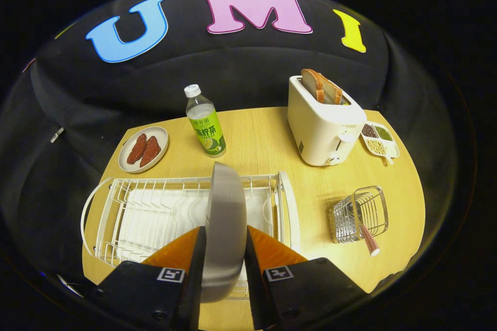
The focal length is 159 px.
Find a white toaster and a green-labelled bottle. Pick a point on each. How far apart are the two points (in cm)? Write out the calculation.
White toaster: pixel (325, 123), depth ~ 22.0 cm
Green-labelled bottle: pixel (206, 123), depth ~ 30.3 cm
Difference across the image ~ 20.7 cm
Depth difference = 30.3 - 22.0 = 8.3 cm
Straight-line distance = sqrt(difference across the image**2 + depth difference**2) = sqrt(20.7**2 + 8.3**2) = 22.3 cm
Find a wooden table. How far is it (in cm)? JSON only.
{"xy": [270, 140], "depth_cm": 41.1}
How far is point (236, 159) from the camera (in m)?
0.393
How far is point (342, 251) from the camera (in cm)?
19.9
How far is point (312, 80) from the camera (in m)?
0.234
